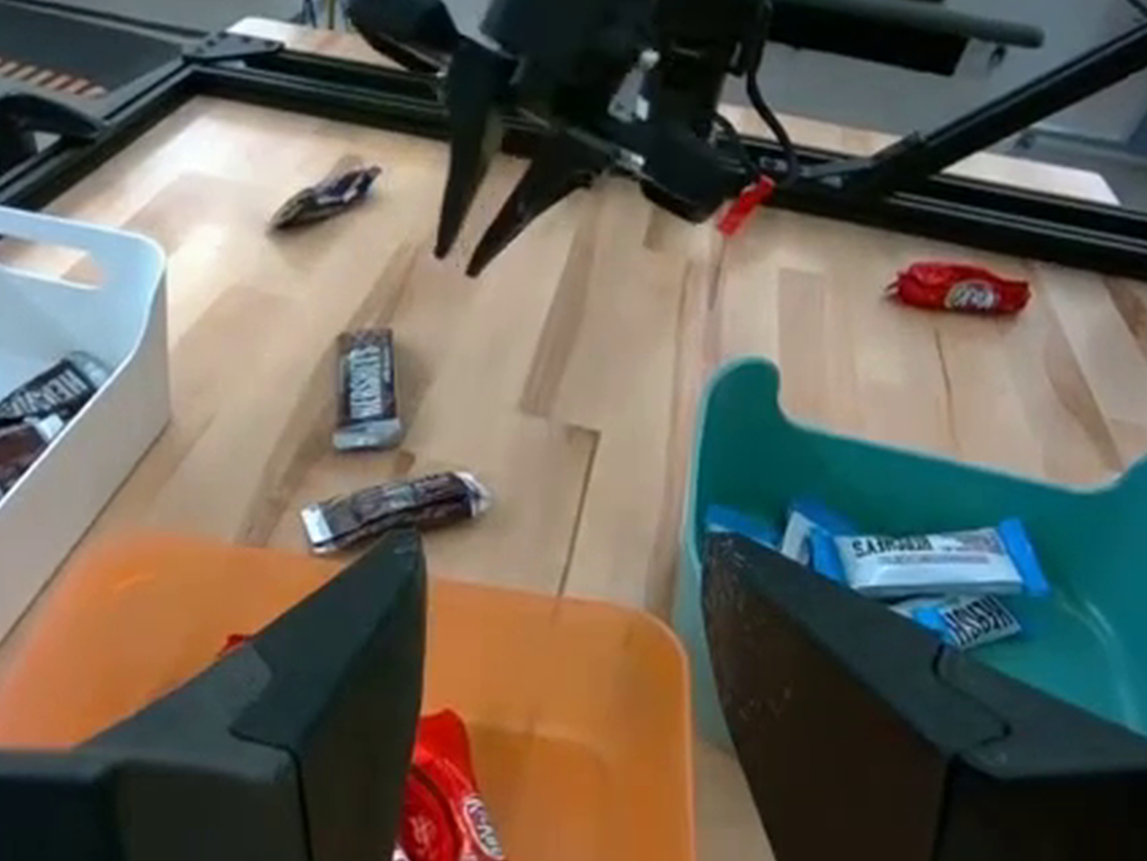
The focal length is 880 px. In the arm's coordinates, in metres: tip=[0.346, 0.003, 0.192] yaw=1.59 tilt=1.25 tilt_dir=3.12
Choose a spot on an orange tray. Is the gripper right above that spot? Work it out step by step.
Orange tray: pixel (562, 665)
Going straight down, the gripper lands: below the picture
Gap right in the picture ≈ 0.032 m
Gap up in the picture ≈ 0.094 m
Picture right, in the arm's axes = (cos(yaw), sin(yaw)) = (cos(1.59), sin(1.59)) = (-0.019, 1.000)
Picture up, in the arm's axes = (-sin(yaw), cos(yaw)) = (-1.000, -0.019)
Move = gap right · picture right + gap up · picture up = 0.032 · (-0.019, 1.000) + 0.094 · (-1.000, -0.019) = (-0.095, 0.030) m
Goal = tip + move = (0.346, 0.003) + (-0.095, 0.030) = (0.251, 0.033) m
Distance to move = √((-0.095)² + 0.030²) = 0.100 m
Lined up (within 0.02 m)? 0.100 ≥ 0.02, so no
